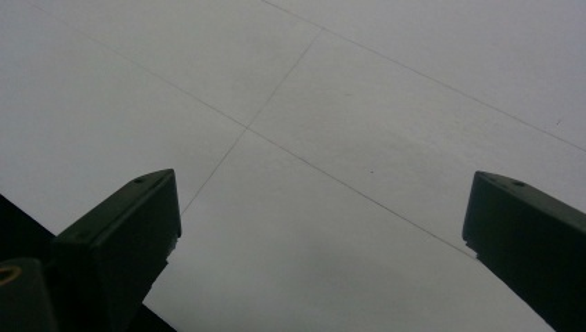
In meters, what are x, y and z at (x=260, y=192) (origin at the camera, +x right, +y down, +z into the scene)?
(-0.018, 0.016, 0.171)

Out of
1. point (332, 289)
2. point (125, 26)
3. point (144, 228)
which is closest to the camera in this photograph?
point (144, 228)

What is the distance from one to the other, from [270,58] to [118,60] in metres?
0.104

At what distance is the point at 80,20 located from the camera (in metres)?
0.217

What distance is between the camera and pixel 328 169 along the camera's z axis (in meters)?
0.176

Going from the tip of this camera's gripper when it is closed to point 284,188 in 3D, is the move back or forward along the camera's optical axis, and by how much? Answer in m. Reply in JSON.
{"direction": "forward", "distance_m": 0.059}

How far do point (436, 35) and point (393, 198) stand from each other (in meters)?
0.125

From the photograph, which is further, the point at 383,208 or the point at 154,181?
the point at 383,208

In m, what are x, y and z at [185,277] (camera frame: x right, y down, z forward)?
(-0.055, 0.058, 0.156)

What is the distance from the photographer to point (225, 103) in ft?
0.629

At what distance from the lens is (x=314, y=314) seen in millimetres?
149

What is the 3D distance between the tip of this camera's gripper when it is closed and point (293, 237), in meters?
0.060

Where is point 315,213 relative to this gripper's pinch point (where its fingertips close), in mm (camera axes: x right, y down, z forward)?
(4, 20, 54)

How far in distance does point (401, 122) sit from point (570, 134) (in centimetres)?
10.3

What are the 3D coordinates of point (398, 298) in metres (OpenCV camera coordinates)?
(0.054, 0.067, 0.151)

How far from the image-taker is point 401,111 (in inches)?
7.42

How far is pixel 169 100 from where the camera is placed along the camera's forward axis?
0.633 feet

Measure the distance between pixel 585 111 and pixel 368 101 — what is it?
13.6 cm

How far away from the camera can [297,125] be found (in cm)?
18.6

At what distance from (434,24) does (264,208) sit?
0.580ft

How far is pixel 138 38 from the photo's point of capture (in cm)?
21.1

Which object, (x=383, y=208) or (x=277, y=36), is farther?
(x=277, y=36)

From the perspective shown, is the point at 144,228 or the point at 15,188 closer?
the point at 144,228

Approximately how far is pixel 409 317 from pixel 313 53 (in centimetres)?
16.8

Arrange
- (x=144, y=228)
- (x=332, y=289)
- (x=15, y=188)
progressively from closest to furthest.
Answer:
(x=144, y=228)
(x=332, y=289)
(x=15, y=188)

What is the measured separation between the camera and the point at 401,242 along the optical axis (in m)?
0.161

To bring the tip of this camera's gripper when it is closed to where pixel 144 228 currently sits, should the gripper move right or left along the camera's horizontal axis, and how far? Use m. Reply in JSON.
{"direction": "left", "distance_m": 0.043}
